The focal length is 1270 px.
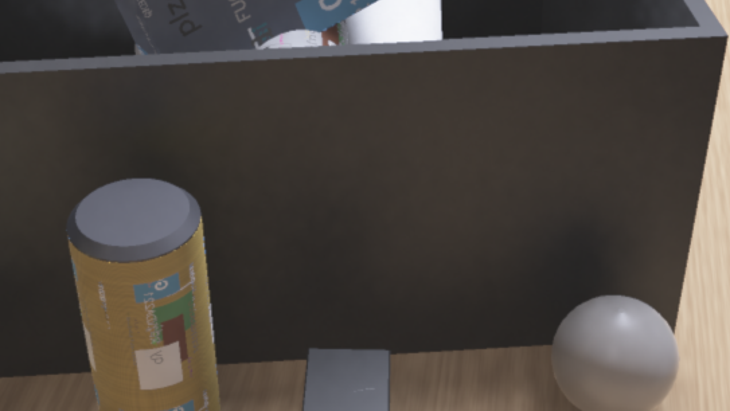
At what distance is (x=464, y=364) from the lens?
0.621 m

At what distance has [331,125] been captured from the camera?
544mm

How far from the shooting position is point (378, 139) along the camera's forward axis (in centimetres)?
55.0

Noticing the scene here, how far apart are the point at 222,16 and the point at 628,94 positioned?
0.608 ft

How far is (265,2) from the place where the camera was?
23.03 inches

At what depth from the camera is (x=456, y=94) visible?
540mm

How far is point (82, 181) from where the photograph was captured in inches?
21.66

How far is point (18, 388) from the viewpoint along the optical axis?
1.994 ft

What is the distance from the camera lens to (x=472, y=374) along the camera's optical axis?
61.5cm

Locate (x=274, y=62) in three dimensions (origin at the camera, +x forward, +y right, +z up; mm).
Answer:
(523, -37, 59)

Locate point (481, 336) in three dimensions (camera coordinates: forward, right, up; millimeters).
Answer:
(625, 57, -64)

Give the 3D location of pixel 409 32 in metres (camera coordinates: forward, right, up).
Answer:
(0.636, 0.022, 0.087)

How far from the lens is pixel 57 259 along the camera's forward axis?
57.4cm
